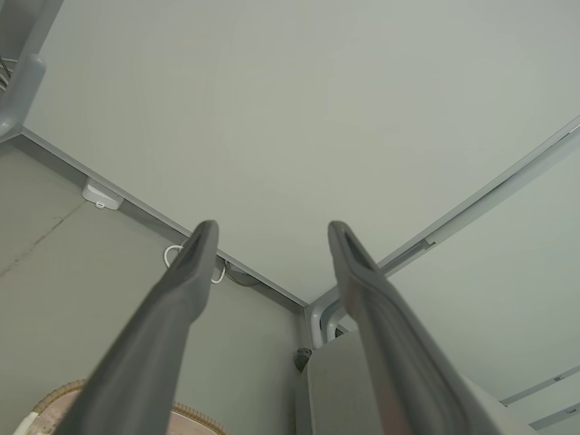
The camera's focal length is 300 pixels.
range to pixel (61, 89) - 583 millimeters
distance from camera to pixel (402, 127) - 666 millimeters
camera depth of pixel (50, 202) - 639 millimeters
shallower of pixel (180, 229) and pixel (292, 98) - pixel (292, 98)
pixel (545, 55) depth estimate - 589 millimeters
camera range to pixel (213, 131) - 650 millimeters
